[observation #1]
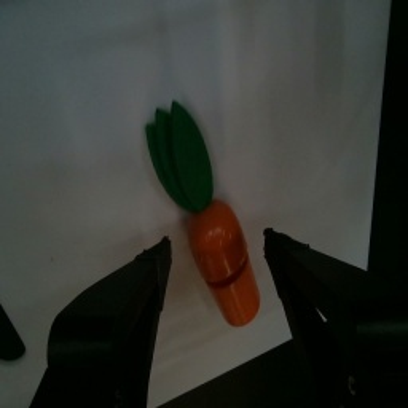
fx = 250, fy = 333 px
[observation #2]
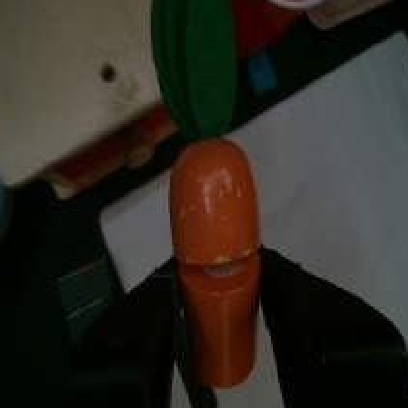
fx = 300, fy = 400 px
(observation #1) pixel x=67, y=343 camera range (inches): 2.8
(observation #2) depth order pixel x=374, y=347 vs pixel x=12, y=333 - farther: pixel x=12, y=333
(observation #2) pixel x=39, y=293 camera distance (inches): 10.6
